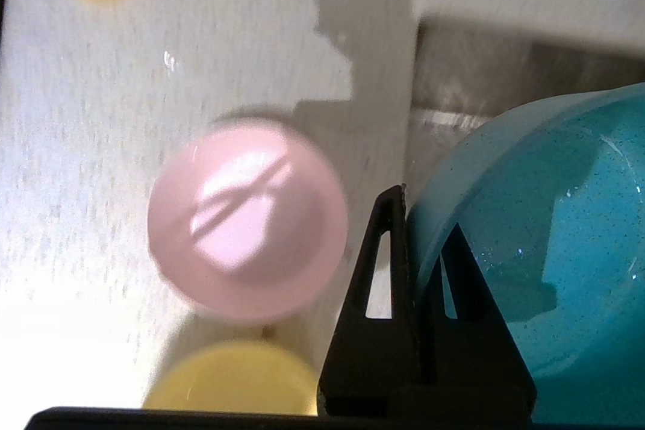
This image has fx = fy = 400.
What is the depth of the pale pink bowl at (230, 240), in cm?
25.0
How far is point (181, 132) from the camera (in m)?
0.262
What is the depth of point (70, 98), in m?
0.250
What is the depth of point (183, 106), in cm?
26.4
